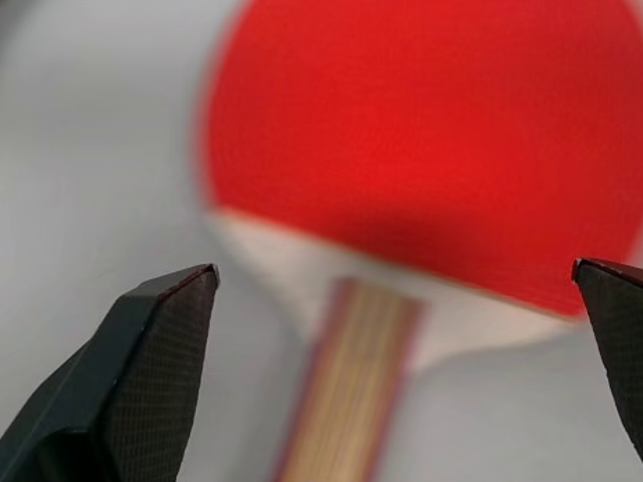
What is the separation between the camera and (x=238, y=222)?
0.177 meters

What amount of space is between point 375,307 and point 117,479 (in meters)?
0.110

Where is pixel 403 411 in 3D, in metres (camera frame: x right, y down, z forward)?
(0.024, 0.051, 0.164)

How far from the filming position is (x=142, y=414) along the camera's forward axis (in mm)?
70

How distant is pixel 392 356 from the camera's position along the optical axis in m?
0.163

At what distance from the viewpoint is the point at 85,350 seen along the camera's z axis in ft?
0.228

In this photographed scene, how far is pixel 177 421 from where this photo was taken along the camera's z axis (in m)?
0.082

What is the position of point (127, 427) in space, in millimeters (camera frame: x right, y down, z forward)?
(-23, 22, 65)

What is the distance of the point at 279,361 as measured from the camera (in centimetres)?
17.0

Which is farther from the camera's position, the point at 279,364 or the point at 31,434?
the point at 279,364

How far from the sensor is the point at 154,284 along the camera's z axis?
3.50 inches

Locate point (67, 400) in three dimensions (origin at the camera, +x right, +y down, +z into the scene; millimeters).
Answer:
(-29, 18, 62)

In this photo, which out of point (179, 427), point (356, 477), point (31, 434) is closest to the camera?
point (31, 434)

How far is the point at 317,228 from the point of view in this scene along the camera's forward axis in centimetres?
17.5

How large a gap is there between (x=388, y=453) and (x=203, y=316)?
0.087 m

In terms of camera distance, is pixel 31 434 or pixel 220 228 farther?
pixel 220 228

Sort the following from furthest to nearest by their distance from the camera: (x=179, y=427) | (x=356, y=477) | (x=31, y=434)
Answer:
(x=356, y=477), (x=179, y=427), (x=31, y=434)

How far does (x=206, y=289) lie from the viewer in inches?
3.96

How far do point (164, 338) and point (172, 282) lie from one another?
1.3 centimetres

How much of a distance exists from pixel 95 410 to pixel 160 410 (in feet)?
0.050

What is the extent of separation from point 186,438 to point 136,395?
23 millimetres

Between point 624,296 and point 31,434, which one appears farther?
point 624,296
